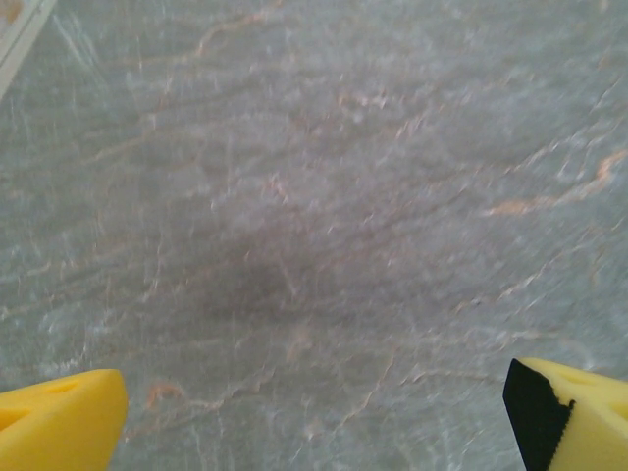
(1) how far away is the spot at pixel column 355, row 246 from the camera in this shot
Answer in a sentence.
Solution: Seen from the camera, the spot at pixel column 355, row 246 lies at a depth of 23.9 cm.
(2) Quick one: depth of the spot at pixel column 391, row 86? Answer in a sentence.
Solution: The spot at pixel column 391, row 86 appears at a camera distance of 30.5 cm.
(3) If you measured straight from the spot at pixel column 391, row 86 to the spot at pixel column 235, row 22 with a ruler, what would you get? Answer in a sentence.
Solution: The distance of the spot at pixel column 391, row 86 from the spot at pixel column 235, row 22 is about 15.7 cm.
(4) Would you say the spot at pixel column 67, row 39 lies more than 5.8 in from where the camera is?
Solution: Yes
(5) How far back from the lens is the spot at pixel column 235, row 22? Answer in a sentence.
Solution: The spot at pixel column 235, row 22 sits 34.5 cm from the camera.
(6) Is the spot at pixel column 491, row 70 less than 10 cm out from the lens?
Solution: No
